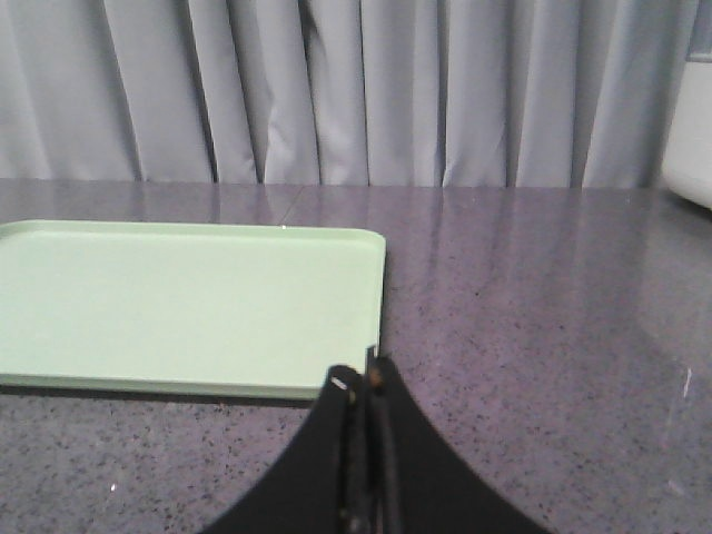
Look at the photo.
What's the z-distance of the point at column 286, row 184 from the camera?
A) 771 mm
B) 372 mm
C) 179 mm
A) 771 mm

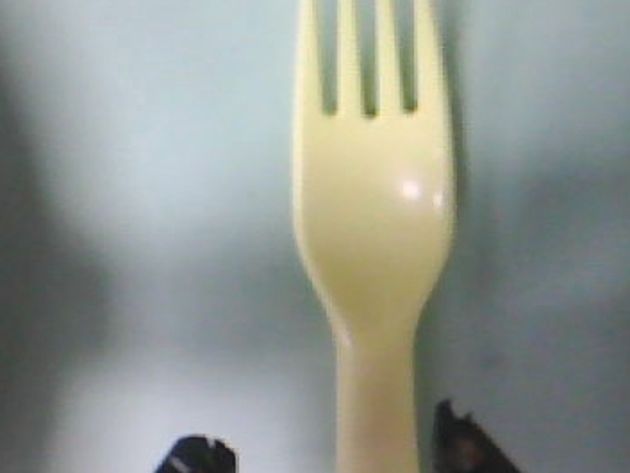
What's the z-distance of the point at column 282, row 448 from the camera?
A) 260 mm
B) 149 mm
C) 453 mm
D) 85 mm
B) 149 mm

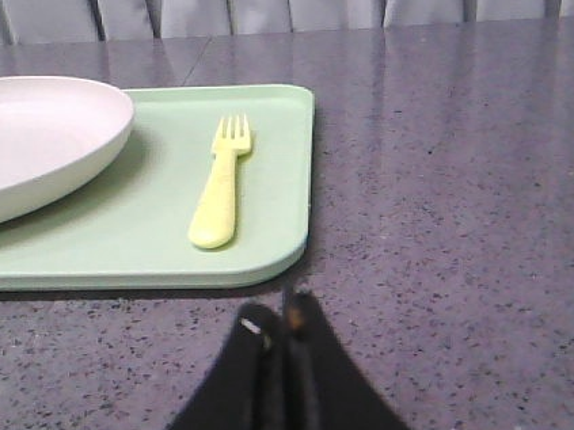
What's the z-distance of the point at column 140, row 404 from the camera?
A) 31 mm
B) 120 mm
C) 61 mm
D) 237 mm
D) 237 mm

